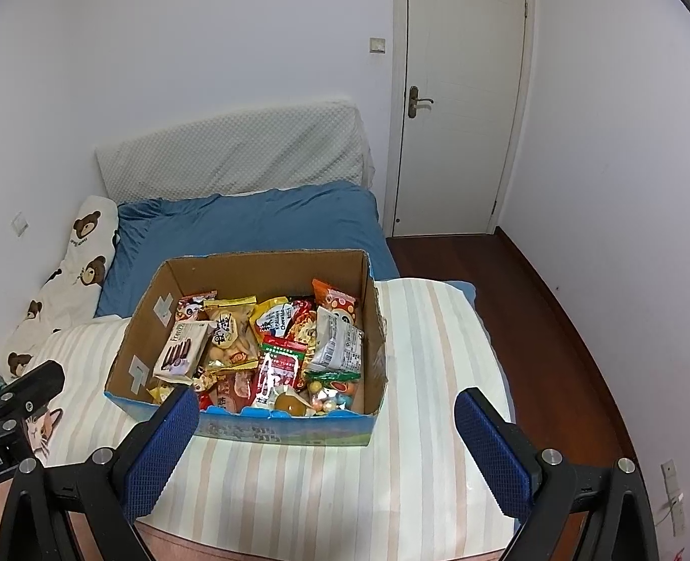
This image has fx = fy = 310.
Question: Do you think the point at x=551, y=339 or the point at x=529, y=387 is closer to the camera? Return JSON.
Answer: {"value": "point at x=529, y=387"}

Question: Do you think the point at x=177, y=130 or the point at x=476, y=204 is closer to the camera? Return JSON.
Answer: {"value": "point at x=177, y=130"}

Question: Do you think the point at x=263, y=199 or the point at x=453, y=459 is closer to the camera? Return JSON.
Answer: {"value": "point at x=453, y=459"}

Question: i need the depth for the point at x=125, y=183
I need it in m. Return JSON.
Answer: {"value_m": 1.41}

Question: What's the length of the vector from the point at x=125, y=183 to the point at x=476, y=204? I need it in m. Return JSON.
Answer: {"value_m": 2.27}

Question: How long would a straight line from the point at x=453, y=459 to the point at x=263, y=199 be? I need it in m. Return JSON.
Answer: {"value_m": 1.46}

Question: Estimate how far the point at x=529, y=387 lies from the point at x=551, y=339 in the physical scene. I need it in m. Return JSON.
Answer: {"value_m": 0.39}

